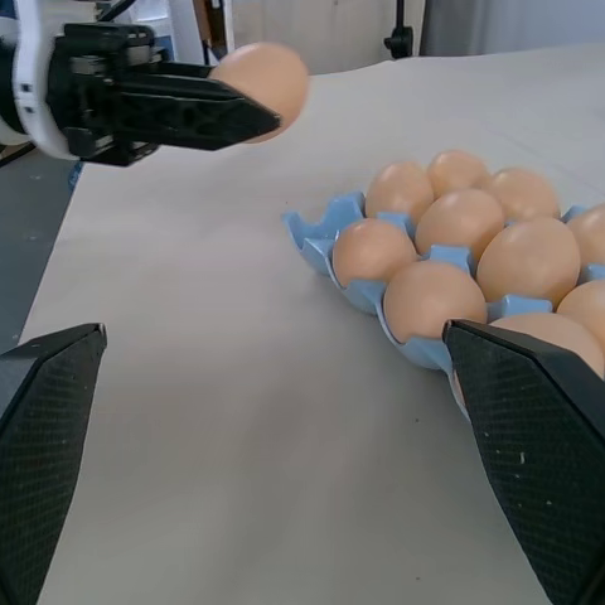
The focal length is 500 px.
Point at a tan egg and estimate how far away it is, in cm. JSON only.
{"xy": [264, 69], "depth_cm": 22.1}
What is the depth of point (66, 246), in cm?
36.4
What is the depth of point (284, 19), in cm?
107.5
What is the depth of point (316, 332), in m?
0.263
